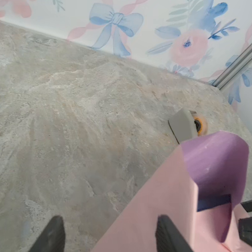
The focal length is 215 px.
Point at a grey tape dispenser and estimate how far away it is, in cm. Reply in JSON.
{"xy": [186, 127], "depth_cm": 44.6}
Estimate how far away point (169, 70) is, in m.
0.666
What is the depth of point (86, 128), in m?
0.354
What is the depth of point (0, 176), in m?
0.247
